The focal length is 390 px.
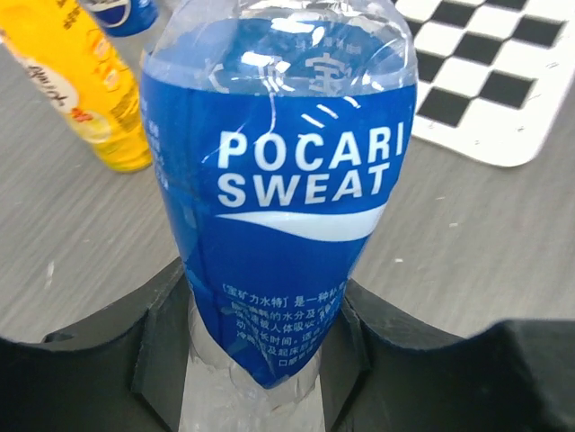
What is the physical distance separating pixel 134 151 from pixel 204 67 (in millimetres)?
303

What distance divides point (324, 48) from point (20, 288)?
36.6 cm

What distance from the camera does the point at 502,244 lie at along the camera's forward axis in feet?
0.94

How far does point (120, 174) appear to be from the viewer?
364 mm

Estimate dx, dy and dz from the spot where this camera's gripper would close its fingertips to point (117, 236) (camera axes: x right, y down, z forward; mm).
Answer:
(-137, -1, 185)

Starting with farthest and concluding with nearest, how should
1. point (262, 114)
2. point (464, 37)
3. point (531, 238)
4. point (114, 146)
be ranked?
point (464, 37) → point (114, 146) → point (531, 238) → point (262, 114)

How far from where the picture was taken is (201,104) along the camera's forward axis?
6.2cm

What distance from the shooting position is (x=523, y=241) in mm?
286

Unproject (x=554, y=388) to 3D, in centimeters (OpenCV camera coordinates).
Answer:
(2.2, 1.4, 3.4)

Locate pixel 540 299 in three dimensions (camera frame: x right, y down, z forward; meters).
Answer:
(0.167, 0.055, 0.268)

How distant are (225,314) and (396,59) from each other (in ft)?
0.21

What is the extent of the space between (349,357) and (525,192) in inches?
10.88

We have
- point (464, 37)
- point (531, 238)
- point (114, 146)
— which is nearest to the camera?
point (531, 238)

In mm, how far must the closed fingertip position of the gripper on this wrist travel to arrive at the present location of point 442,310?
178

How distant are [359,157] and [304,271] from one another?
25mm

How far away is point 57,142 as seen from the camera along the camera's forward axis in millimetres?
396

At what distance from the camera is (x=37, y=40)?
0.24 m

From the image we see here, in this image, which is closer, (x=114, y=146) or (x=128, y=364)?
(x=128, y=364)

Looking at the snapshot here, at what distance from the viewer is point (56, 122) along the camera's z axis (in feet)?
1.34

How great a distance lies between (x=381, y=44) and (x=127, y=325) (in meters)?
0.07

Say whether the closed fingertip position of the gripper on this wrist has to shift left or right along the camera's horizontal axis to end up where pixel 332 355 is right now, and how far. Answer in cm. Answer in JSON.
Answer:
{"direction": "right", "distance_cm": 2.6}

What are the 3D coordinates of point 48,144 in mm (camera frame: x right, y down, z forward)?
(-257, -77, 396)

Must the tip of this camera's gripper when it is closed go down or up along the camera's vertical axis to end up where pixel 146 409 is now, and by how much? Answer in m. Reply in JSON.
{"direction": "down", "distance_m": 0.023}

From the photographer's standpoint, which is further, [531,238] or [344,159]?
[531,238]

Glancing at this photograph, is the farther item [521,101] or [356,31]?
[521,101]

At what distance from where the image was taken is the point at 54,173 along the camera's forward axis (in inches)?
14.83

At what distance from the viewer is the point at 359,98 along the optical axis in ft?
0.21
